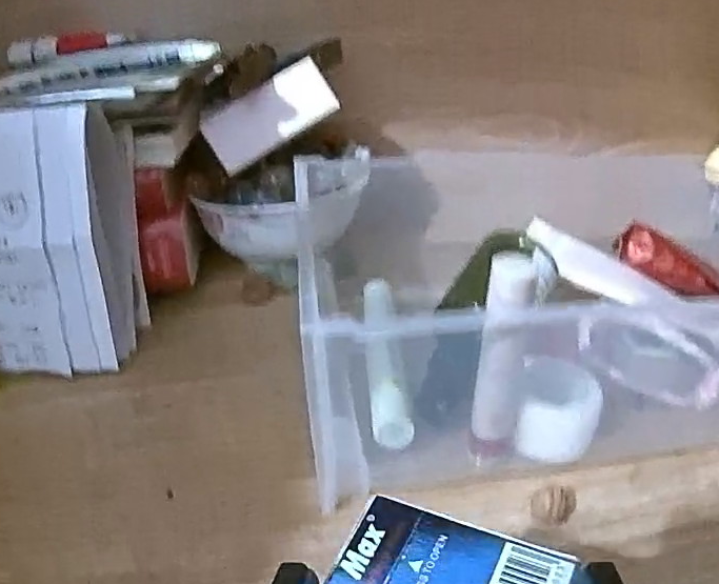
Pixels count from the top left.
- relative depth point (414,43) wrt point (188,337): 80 millimetres
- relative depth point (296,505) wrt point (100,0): -138 millimetres
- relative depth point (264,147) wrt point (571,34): -66 millimetres
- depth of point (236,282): 382 millimetres
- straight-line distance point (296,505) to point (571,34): 365 millimetres
